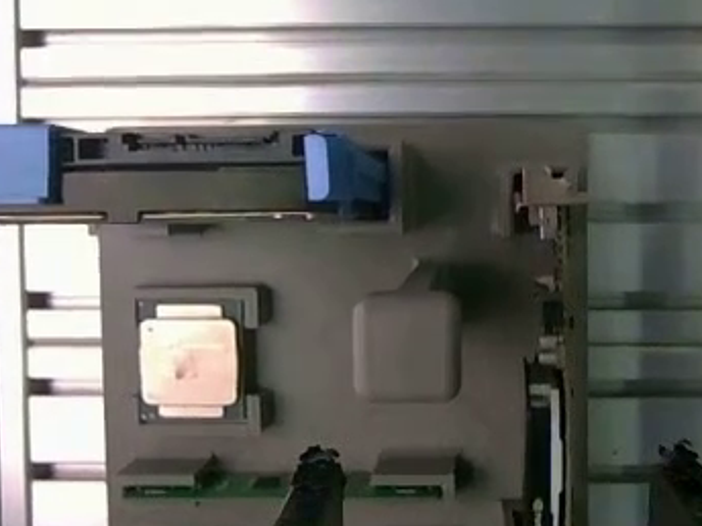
Which sits further from the lens, the surface at <78, 98> or the surface at <531, 363>?
Answer:
the surface at <78, 98>
How far is the surface at <343, 312> from the thin dark card @ <545, 490>? (in cm)
Answer:
12.4cm
How far is the surface at <78, 98> away from the surface at <445, 447>? (in cm)
Answer:
23.1cm
how far the surface at <639, 341> from the surface at <556, 524>
(in cm)
Answer:
10.6cm
What's the camera depth reading for the thin dark card @ <545, 490>? (in cm)
Answer:
28.1cm
